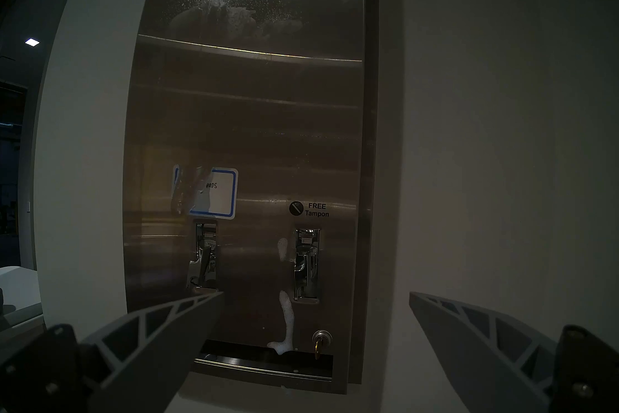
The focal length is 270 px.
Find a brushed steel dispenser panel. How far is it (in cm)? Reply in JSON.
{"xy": [255, 123], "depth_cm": 30.1}
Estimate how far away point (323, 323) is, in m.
0.310
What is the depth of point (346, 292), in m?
0.304
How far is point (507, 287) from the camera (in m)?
0.338
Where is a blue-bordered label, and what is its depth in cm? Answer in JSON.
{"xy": [212, 191], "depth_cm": 31.3}
